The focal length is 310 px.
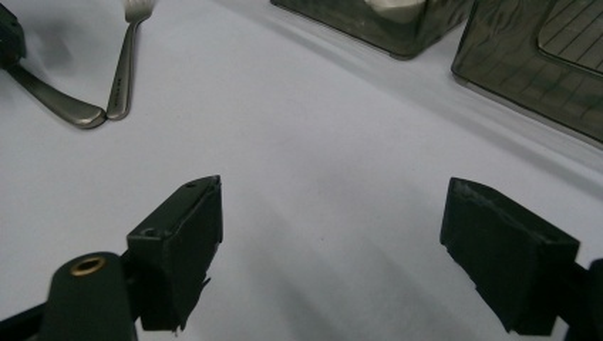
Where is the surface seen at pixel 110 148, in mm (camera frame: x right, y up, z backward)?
(-110, 13, -177)

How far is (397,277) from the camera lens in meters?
0.119

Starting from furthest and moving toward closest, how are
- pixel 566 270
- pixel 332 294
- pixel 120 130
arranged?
1. pixel 120 130
2. pixel 332 294
3. pixel 566 270

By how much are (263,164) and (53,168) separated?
0.120m

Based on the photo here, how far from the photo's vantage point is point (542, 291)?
6.3 centimetres

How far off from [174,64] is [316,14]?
113mm

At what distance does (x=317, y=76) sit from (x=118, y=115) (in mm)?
127

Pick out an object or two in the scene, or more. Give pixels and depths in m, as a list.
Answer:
- fork (123, 64): 0.222 m

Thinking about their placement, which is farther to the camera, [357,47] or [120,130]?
[357,47]

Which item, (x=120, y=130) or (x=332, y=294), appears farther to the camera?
(x=120, y=130)

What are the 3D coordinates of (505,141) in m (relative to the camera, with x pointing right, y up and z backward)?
(0.103, 0.015, -0.155)

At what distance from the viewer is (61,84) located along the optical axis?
0.732ft

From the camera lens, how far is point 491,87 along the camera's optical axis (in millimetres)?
170

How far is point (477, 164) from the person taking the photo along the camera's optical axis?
0.148 metres

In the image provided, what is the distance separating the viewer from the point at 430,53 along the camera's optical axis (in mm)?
205

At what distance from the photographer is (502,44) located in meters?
0.154

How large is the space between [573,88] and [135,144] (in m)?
0.225

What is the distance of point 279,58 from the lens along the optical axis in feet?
0.711
